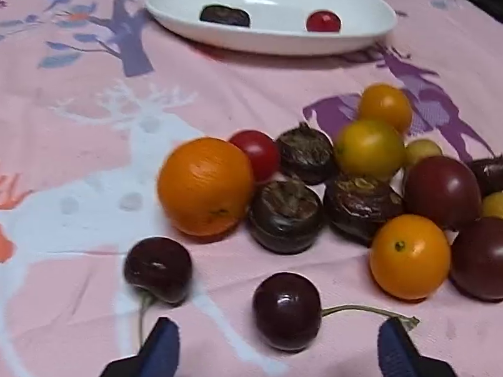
Please compute the straight-line distance between the red cherry tomato at pixel (322, 20) and the chestnut at pixel (224, 14). I need it in cm. Number only. Answer: 8.7
Can you estimate how wide the dark cherry actually is (cm)? Number only. Answer: 2.7
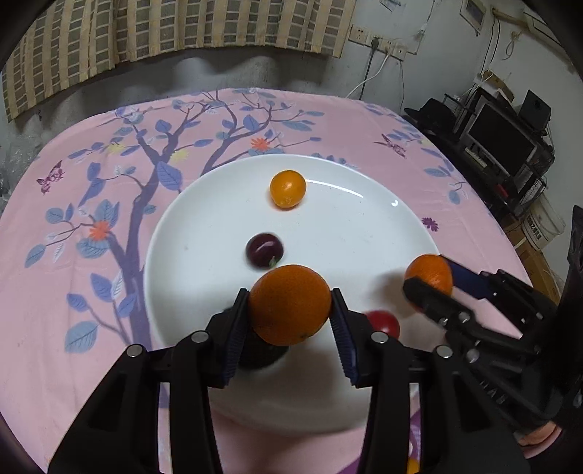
Please compute the straight-line distance between the white plate at pixel (364, 233) and the dark cherry at pixel (265, 251). I need it in cm. Number only. Answer: 11.4
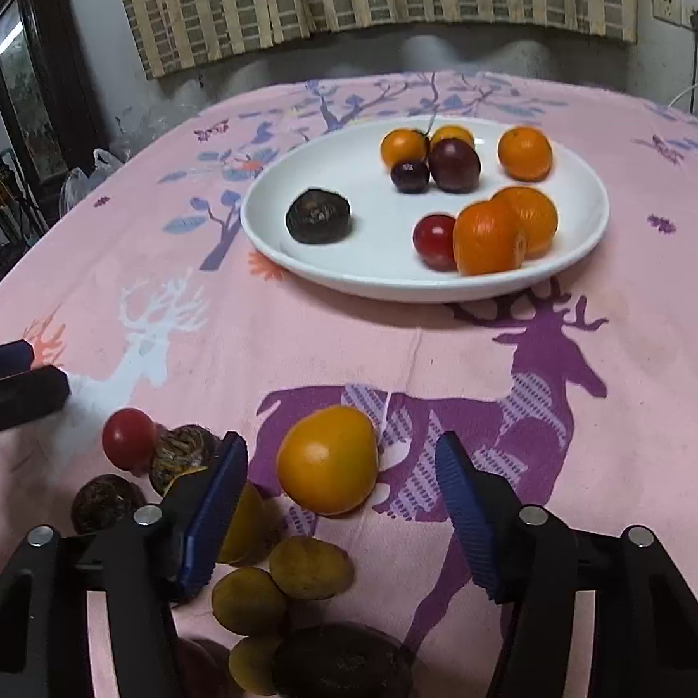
Please compute the straight-line distance between the orange at pixel (328, 458) and the plate at pixel (358, 263). I need it in cm. Number only. Answer: 13.6
